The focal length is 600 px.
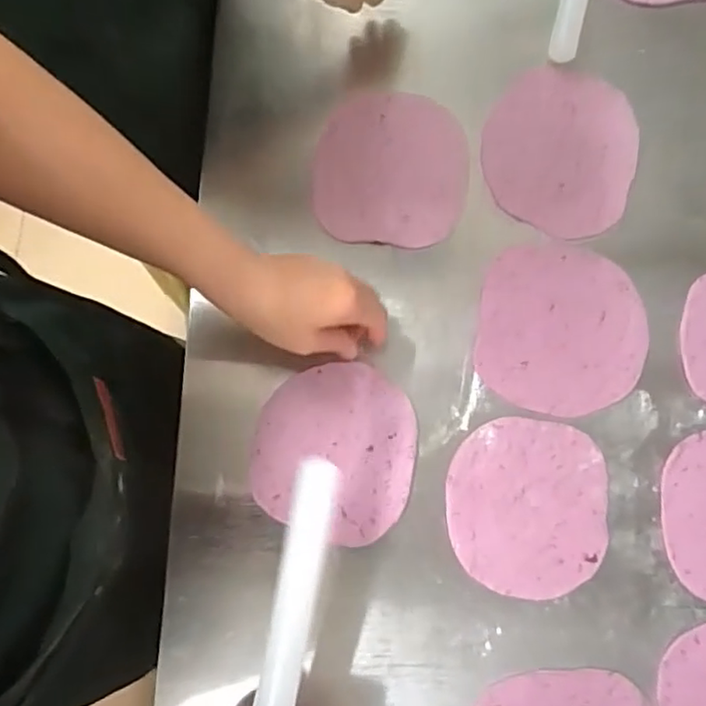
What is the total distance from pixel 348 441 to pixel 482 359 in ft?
0.434

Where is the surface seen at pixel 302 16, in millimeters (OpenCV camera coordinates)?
(-47, -319, 591)

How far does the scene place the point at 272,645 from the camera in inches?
15.52

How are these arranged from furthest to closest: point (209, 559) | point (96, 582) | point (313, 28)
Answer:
1. point (313, 28)
2. point (209, 559)
3. point (96, 582)

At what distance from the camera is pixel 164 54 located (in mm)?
567

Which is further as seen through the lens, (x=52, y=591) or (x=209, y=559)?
(x=209, y=559)

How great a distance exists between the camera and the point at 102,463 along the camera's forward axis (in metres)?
0.428

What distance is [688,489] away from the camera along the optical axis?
47.1 cm

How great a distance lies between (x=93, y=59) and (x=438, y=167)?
11.77 inches

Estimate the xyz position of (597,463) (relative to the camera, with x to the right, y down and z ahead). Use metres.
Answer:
(0.199, 0.090, 0.477)

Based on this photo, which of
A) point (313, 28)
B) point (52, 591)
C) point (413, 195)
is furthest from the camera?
point (313, 28)

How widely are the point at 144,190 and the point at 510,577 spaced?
376 mm

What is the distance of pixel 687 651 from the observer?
441 millimetres

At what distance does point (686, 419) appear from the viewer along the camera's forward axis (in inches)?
19.13

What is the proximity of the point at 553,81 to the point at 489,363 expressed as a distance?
27.8 cm

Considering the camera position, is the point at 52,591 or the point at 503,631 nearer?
the point at 52,591

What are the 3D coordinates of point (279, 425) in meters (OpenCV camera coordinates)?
(-0.059, 0.060, 0.500)

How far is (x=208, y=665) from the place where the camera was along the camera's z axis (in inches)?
17.87

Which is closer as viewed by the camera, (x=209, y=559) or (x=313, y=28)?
(x=209, y=559)

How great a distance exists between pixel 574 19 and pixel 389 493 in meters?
0.470

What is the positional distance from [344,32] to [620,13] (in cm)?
26.8

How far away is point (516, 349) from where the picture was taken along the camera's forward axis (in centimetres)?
50.4

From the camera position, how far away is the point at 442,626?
0.459 m
